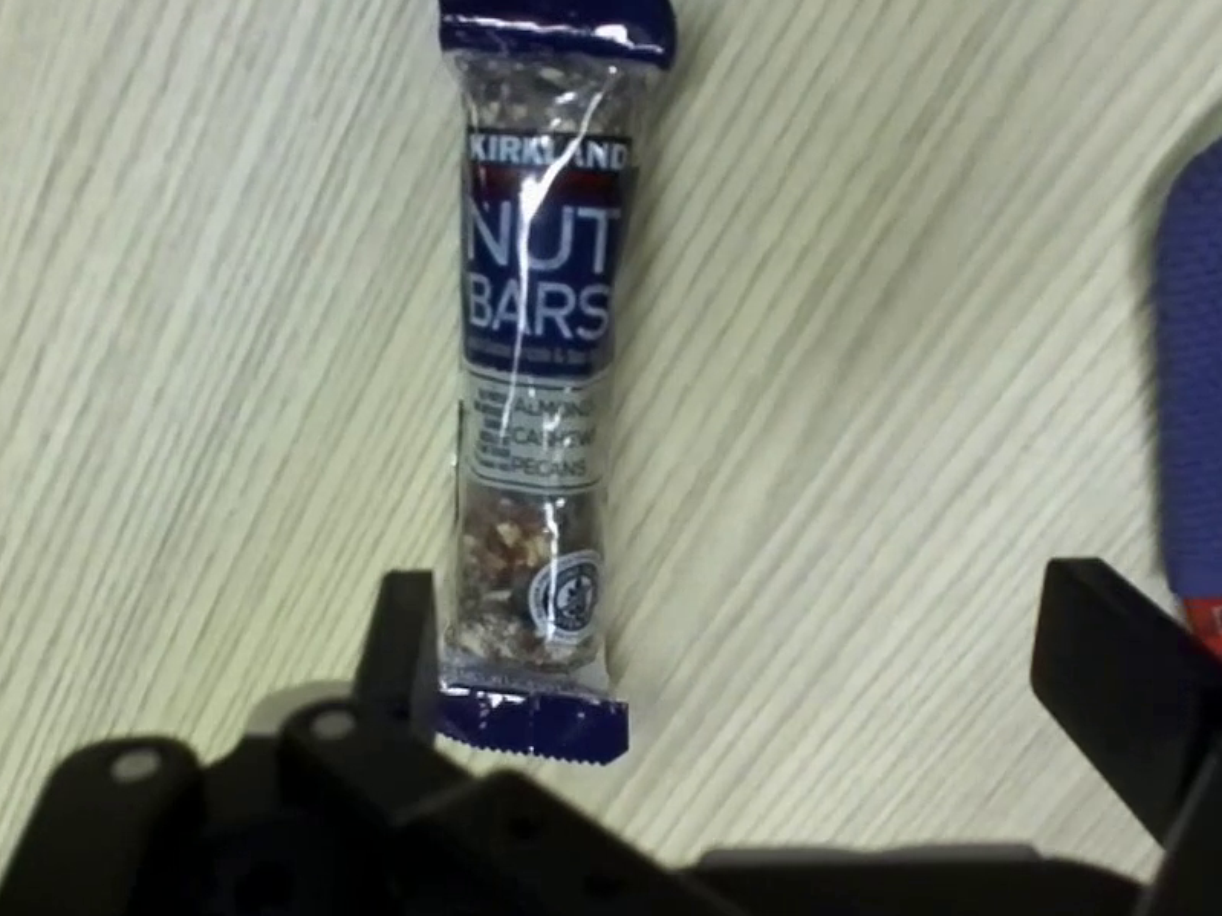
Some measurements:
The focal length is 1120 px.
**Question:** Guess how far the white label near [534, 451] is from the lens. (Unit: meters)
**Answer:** 0.224m.

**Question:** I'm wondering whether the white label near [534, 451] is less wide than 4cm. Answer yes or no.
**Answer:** Yes.

